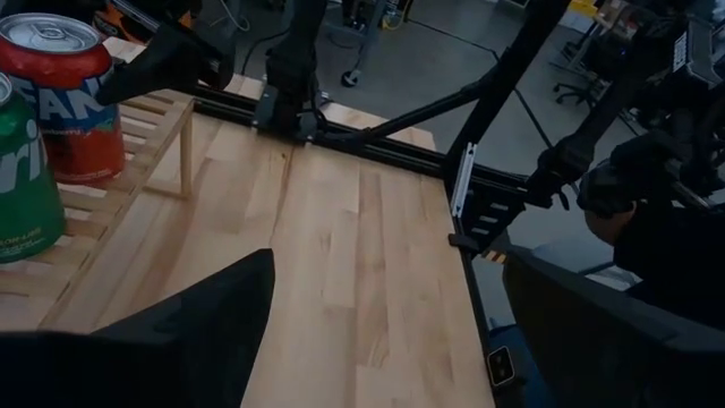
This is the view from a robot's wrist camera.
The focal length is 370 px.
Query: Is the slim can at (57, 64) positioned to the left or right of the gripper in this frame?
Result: left
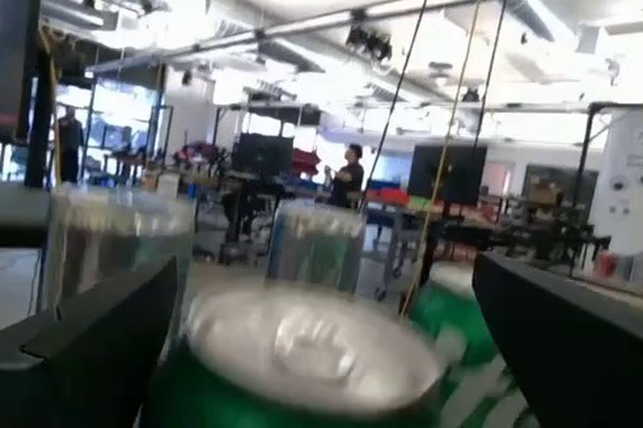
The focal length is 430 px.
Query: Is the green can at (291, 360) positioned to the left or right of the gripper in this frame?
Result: left
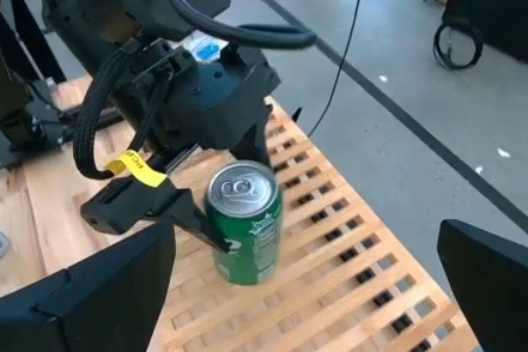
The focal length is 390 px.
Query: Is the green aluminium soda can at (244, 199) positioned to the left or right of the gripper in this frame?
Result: left
